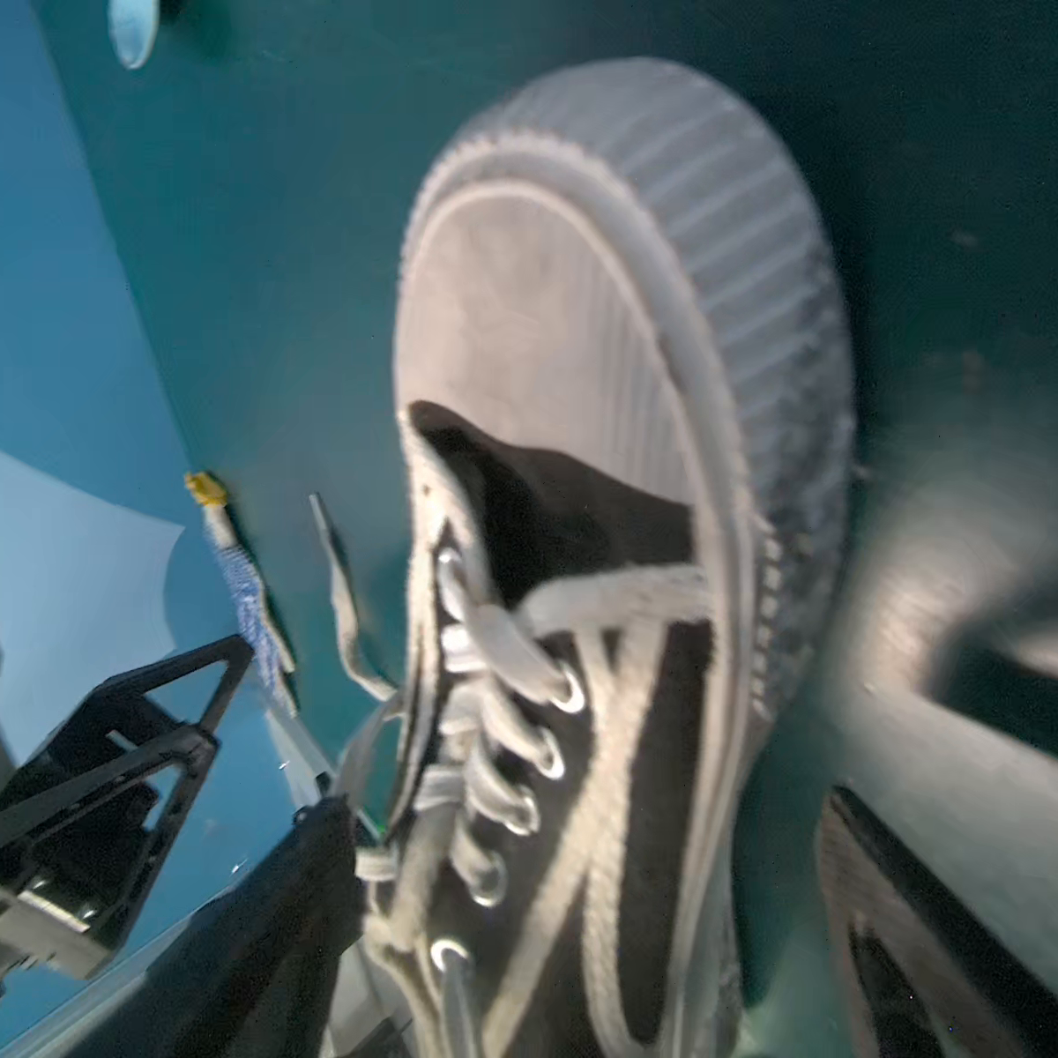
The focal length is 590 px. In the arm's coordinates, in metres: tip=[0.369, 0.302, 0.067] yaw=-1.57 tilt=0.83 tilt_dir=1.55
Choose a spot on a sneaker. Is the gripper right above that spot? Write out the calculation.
Sneaker: at (623, 346)
Going straight down, the gripper lands at: (591, 801)
Offset right in the image ≈ -0.003 m
Offset up in the image ≈ 0.069 m
Image right, in the arm's axes = (cos(yaw), sin(yaw)) = (cos(-1.57), sin(-1.57)) = (0.001, -1.000)
Image up, in the arm's axes = (-sin(yaw), cos(yaw)) = (1.000, 0.001)
Move = offset right · image right + offset up · image up = -0.003 · (0.001, -1.000) + 0.069 · (1.000, 0.001) = (0.069, 0.003) m
Goal = tip + move = (0.369, 0.302) + (0.069, 0.003) = (0.438, 0.305) m
Length of the move = √(0.069² + 0.003²) = 0.069 m
Lined up (within 0.02 m)? 0.069 ≥ 0.02, so no
